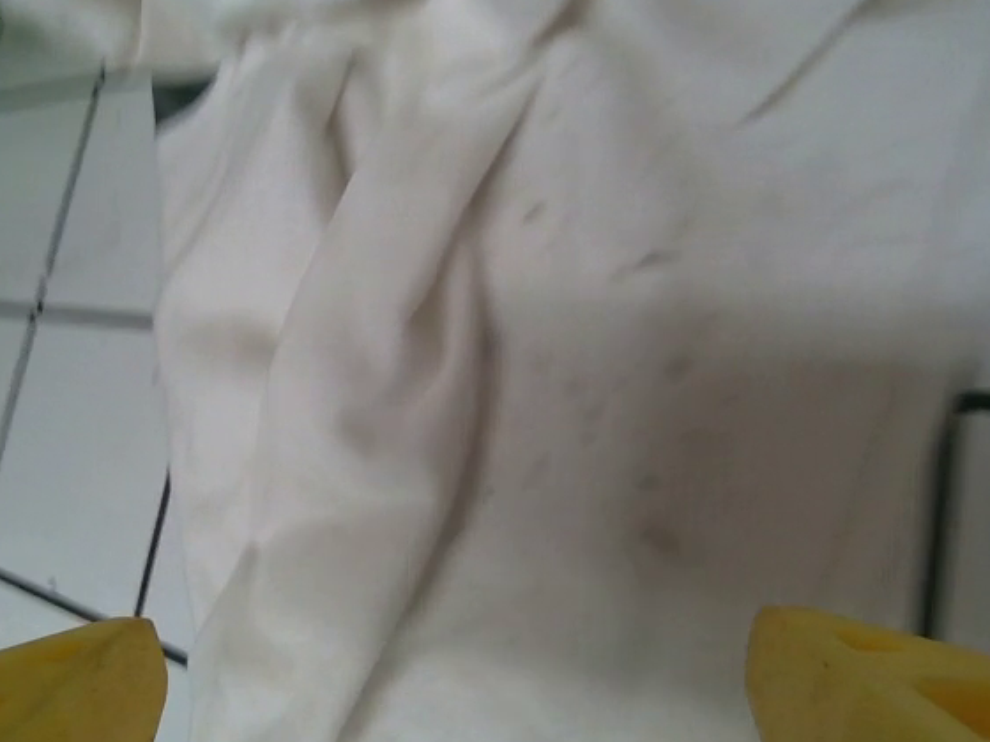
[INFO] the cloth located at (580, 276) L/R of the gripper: Right
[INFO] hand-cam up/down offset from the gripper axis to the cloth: 1 inch up
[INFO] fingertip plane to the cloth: 4 inches
